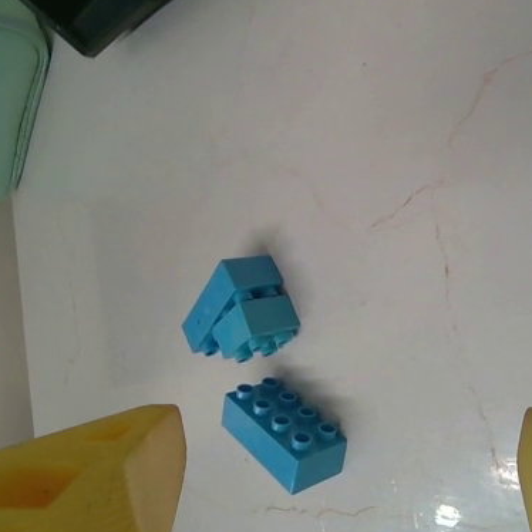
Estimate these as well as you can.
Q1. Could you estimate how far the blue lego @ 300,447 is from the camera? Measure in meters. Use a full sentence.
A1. The blue lego @ 300,447 lies at roughly 0.258 m from the camera.

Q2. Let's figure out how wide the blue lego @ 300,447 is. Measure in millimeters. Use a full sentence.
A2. Side to side, the width of the blue lego @ 300,447 is about 36 mm.

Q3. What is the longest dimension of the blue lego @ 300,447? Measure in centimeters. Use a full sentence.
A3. In the real world, the longest dimension of the blue lego @ 300,447 is about 6.6 cm.

